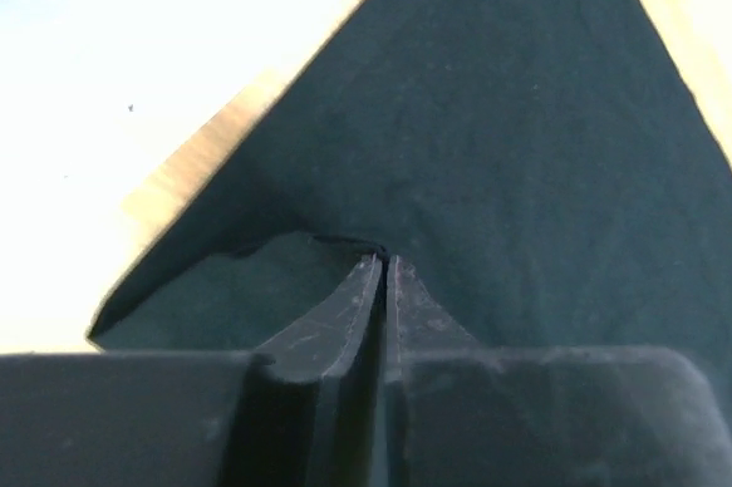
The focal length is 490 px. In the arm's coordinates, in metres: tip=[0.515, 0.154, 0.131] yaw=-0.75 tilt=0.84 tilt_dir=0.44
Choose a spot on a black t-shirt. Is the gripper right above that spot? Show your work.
Black t-shirt: pixel (502, 129)
Going straight down, the gripper lands at: (313, 220)
Error right in the image ≈ 0.106 m
Error up in the image ≈ 0.046 m
Image right, in the arm's axes = (cos(yaw), sin(yaw)) = (cos(-0.75), sin(-0.75)) = (0.732, -0.682)
Image up, in the arm's axes = (-sin(yaw), cos(yaw)) = (0.682, 0.732)
Move = error right * image right + error up * image up = 0.106 * (0.732, -0.682) + 0.046 * (0.682, 0.732) = (0.109, -0.039) m
Goal = tip + move = (0.515, 0.154) + (0.109, -0.039) = (0.624, 0.115) m
Distance to move = sqrt(0.109^2 + (-0.039)^2) = 0.116 m
Lined up (within 0.02 m)? 0.116 >= 0.02, so no
